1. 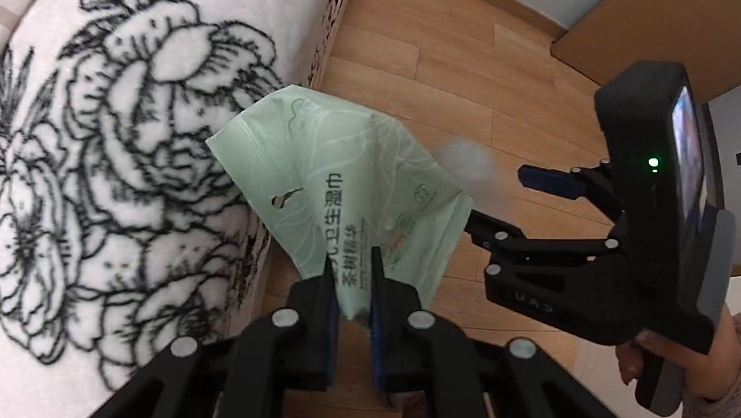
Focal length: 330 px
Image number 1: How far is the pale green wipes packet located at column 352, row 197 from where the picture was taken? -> 110mm
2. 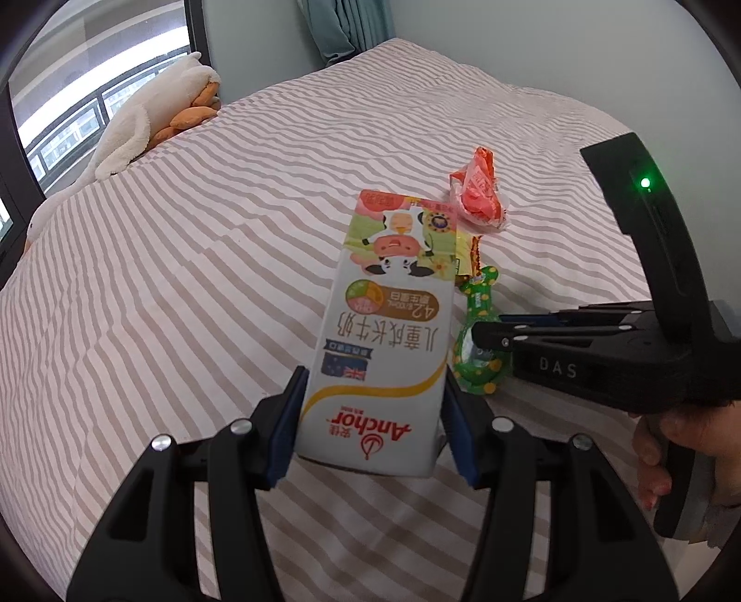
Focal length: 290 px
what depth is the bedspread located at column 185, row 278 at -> 239mm
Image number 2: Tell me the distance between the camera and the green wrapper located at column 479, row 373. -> 175mm
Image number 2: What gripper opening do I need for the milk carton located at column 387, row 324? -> 47mm
